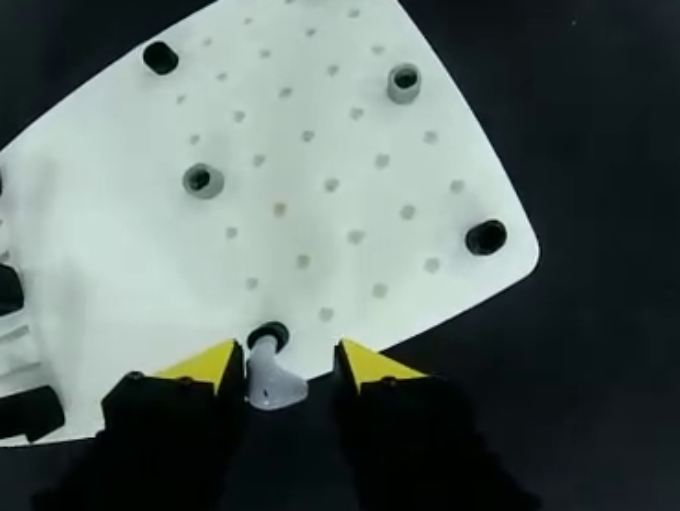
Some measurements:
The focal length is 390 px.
- camera depth of the small lilac earbud near (272,374): 10.0 centimetres
- measured distance the spot at (300,502) to the small lilac earbud near (272,374): 8.1 centimetres
- Euclidean the spot at (175,114)–the spot at (19,111): 12.0 centimetres
